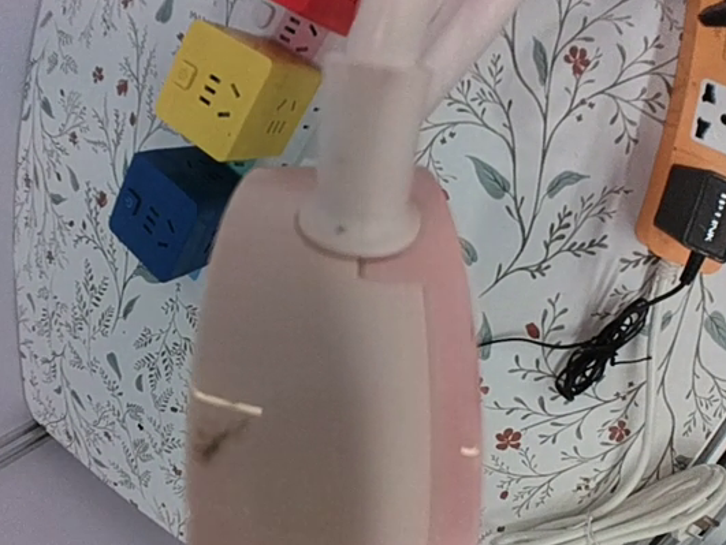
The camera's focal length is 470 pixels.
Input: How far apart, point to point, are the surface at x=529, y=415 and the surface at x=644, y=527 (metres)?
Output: 0.118 m
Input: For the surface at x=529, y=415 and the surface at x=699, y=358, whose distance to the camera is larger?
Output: the surface at x=529, y=415
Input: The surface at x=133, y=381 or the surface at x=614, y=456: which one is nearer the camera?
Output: the surface at x=614, y=456
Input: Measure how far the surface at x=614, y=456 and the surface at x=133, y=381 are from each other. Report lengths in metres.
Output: 0.437 m
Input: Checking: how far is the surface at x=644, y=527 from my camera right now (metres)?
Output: 0.242 m
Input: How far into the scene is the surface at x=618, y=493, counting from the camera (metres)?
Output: 0.259 m
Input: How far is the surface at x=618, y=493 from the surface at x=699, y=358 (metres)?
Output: 0.103 m
